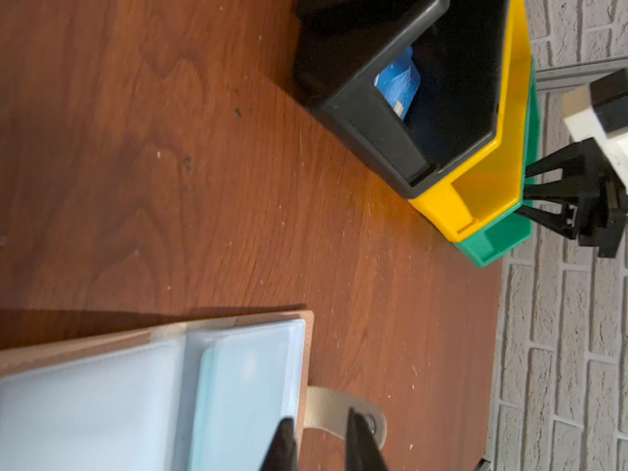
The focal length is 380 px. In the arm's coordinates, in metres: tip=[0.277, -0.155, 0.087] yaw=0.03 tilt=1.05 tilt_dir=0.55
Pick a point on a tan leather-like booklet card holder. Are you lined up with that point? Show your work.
Tan leather-like booklet card holder: pixel (85, 420)
Spot straight below the gripper: (155, 358)
Gap right in the picture: about -0.023 m
Gap up in the picture: about -0.011 m
Picture right, in the arm's axes = (cos(yaw), sin(yaw)) = (cos(0.03), sin(0.03)) = (1.000, 0.030)
Picture up, in the arm's axes = (-sin(yaw), cos(yaw)) = (-0.030, 1.000)
Move = gap right * picture right + gap up * picture up = -0.023 * (1.000, 0.030) + (-0.011) * (-0.030, 1.000) = (-0.023, -0.012) m
Target = tip + move = (0.277, -0.155) + (-0.023, -0.012) = (0.254, -0.167) m
Distance to move = sqrt((-0.023)^2 + (-0.012)^2) = 0.026 m
Lined up (within 0.02 m)? 0.026 >= 0.02, so no
